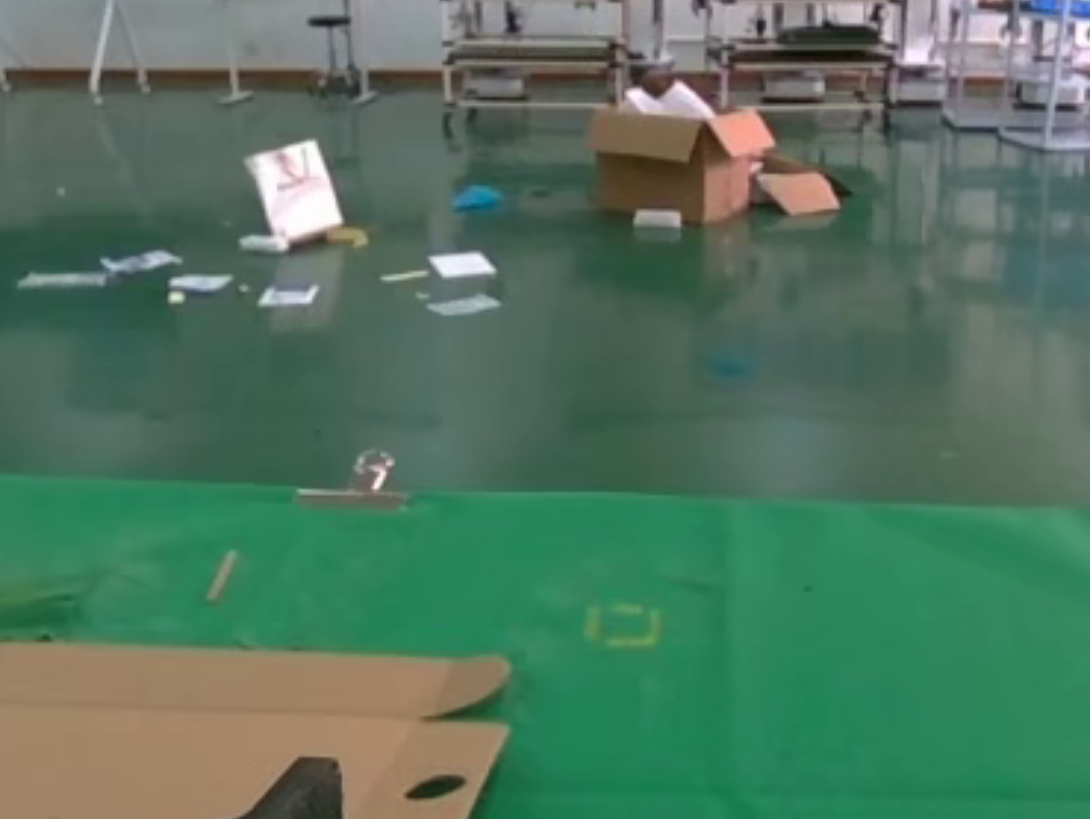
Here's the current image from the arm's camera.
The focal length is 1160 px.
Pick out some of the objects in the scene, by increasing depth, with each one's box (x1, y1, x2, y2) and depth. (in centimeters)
metal binder clip: [298, 448, 409, 510], 80.2 cm
open brown cardboard box: [589, 109, 775, 224], 439.6 cm

